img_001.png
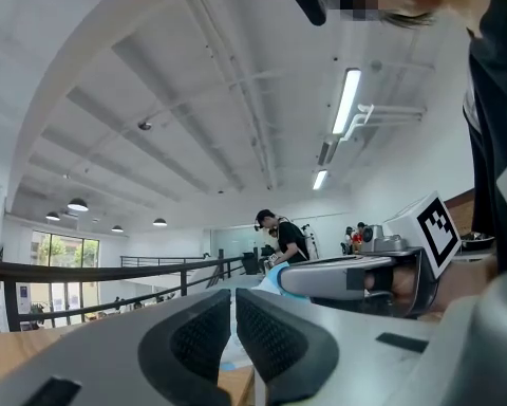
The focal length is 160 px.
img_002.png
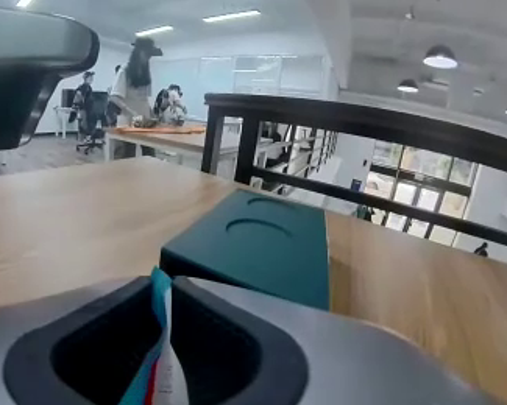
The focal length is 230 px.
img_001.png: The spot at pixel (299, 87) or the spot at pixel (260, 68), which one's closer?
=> The spot at pixel (260, 68), I think.
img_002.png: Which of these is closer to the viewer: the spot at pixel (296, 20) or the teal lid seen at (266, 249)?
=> The teal lid seen at (266, 249), it seems.
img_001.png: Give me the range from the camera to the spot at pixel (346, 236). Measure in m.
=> Its depth is about 5.05m.
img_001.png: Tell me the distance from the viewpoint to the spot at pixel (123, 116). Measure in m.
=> Somewhere near 2.53m.
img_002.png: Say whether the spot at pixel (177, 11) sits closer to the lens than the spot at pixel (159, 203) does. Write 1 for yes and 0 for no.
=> 0
